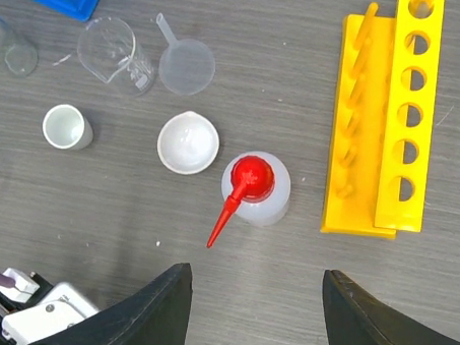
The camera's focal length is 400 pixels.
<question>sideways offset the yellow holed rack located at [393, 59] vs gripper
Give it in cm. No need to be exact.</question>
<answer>right: 11</answer>
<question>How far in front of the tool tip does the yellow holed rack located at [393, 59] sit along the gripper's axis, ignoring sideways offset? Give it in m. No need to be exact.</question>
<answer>0.25</answer>
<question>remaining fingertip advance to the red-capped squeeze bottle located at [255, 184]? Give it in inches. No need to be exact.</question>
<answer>5</answer>
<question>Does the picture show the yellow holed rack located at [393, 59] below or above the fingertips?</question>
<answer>above</answer>
